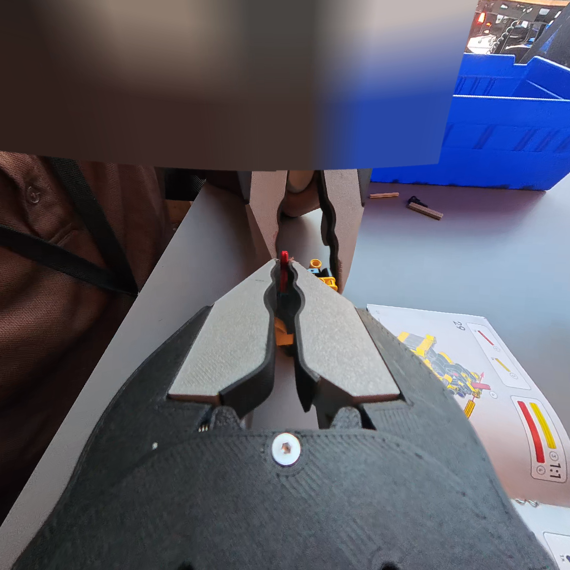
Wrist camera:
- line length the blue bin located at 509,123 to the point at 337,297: 32 centimetres
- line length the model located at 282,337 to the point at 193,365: 10 centimetres
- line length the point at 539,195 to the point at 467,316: 26 centimetres
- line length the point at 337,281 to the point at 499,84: 49 centimetres
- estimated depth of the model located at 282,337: 17 centimetres
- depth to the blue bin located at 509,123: 26 centimetres
